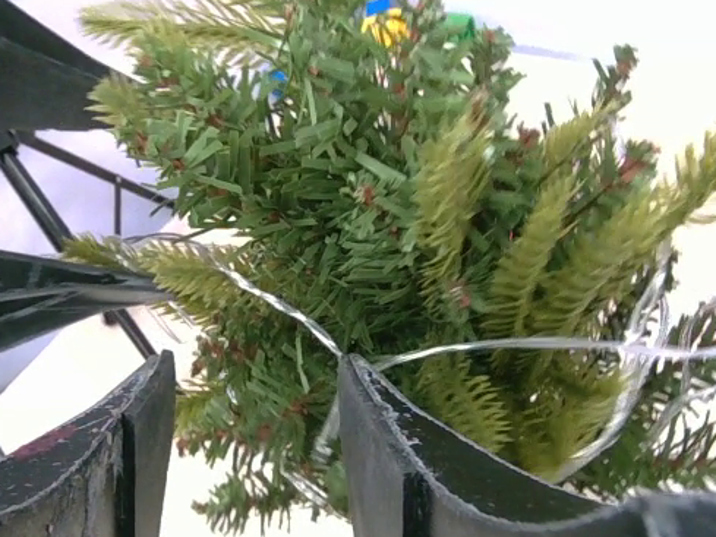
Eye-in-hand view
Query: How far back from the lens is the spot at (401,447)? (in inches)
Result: Roughly 3.6 in.
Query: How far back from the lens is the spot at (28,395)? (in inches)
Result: Roughly 26.6 in.
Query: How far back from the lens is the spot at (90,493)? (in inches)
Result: Roughly 2.9 in.
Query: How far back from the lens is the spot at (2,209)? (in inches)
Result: Roughly 26.4 in.
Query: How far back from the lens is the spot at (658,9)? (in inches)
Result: Roughly 25.5 in.
